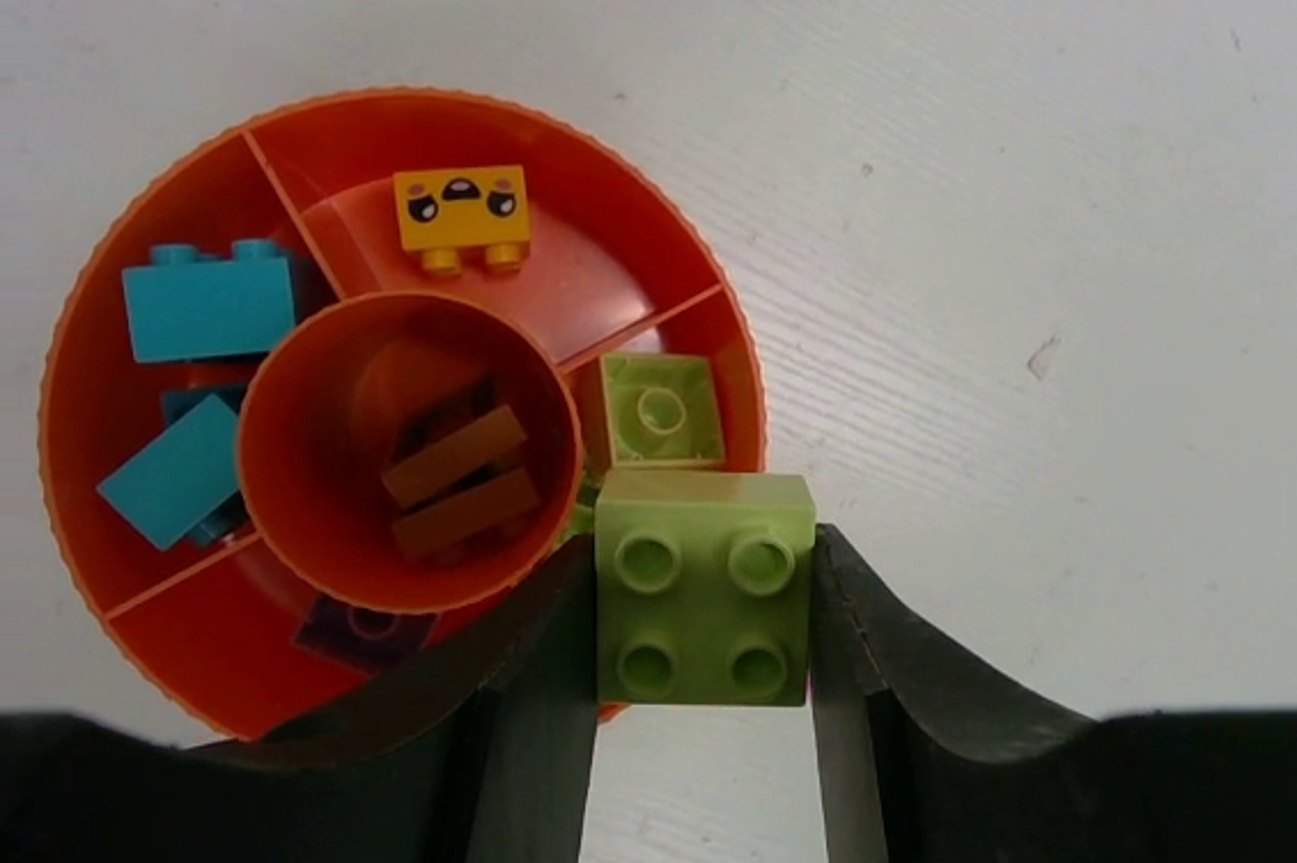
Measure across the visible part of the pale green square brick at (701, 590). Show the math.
Physical size ~ 3.6 cm
Edge pixels: (698, 704), (706, 470)
Apparent size = sqrt((706 - 698)**2 + (704 - 470)**2) = 234 px
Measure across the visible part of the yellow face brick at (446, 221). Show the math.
Physical size ~ 3.1 cm
Edge pixels: (400, 224), (528, 216)
Apparent size = sqrt((528 - 400)**2 + (224 - 216)**2) = 128 px
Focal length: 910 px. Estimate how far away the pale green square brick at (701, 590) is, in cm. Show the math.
Distance = focal length * physical size / apparent size = 910 * 3.6 / 234 = 14.0 cm
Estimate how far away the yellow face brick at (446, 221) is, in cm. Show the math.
Distance = focal length * physical size / apparent size = 910 * 3.1 / 128 = 22.0 cm
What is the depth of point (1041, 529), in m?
0.335
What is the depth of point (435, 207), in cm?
22.5
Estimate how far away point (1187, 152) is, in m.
0.338
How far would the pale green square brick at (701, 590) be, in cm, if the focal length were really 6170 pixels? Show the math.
Distance = focal length * physical size / apparent size = 6170 * 3.6 / 234 = 94.9 cm
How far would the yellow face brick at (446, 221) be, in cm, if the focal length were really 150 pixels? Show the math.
Distance = focal length * physical size / apparent size = 150 * 3.1 / 128 = 3.6 cm
